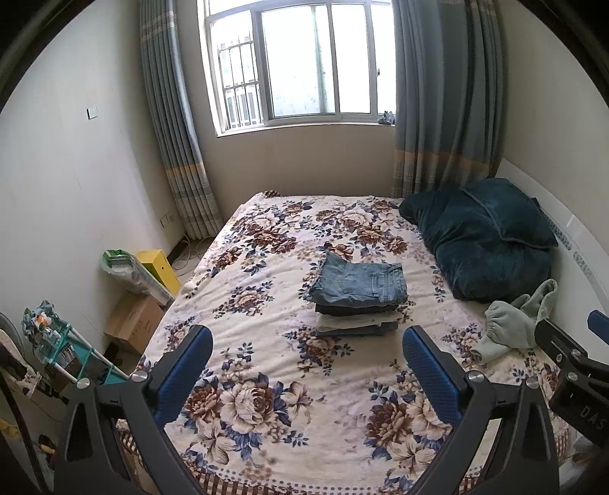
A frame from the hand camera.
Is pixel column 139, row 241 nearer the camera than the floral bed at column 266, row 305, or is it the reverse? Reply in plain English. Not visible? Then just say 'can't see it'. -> Should be the floral bed at column 266, row 305.
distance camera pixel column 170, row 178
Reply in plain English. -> I'd say 73.9 inches.
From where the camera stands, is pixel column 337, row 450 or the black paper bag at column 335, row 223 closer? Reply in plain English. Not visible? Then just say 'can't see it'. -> can't see it
